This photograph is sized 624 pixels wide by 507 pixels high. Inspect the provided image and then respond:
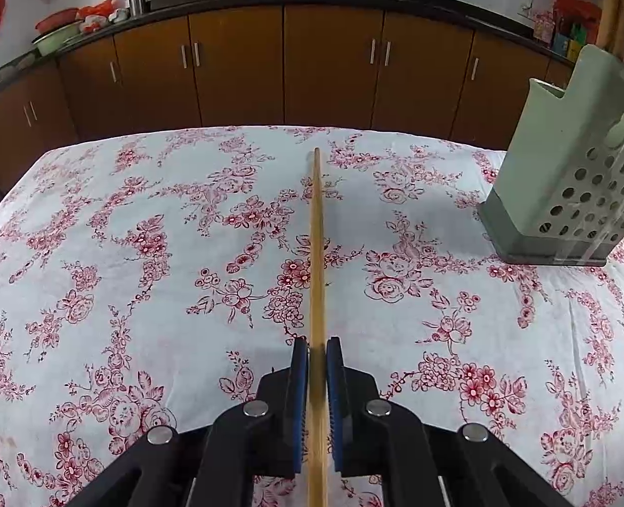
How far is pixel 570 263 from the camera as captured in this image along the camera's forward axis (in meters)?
0.168

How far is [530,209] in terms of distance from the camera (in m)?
0.144

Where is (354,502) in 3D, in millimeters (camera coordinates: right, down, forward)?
(15, 90, 86)

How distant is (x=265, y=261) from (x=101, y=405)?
0.363 ft

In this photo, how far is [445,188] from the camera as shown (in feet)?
0.703

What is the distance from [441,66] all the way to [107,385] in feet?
4.510

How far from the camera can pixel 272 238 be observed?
0.172 m

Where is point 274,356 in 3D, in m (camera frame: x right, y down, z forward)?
(-0.016, 0.043, 0.126)

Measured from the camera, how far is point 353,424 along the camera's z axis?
0.217 feet

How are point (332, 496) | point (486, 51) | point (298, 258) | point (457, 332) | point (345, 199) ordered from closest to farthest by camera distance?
point (332, 496), point (457, 332), point (298, 258), point (345, 199), point (486, 51)

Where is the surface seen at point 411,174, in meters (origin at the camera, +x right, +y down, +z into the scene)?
(0.073, -0.059, 0.217)

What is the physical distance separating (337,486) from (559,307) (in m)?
0.161

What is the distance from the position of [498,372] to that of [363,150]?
18.8cm

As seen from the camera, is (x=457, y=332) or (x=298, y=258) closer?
(x=457, y=332)

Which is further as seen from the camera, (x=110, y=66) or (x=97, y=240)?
(x=110, y=66)

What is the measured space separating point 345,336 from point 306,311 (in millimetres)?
21

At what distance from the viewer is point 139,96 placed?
1.127 meters

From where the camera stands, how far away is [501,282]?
15.8cm

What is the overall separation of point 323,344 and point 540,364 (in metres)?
0.114

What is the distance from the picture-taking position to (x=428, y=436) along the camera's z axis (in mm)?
64

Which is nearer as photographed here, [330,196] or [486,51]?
[330,196]

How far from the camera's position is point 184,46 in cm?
97.9

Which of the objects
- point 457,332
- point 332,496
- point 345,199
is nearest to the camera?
point 332,496
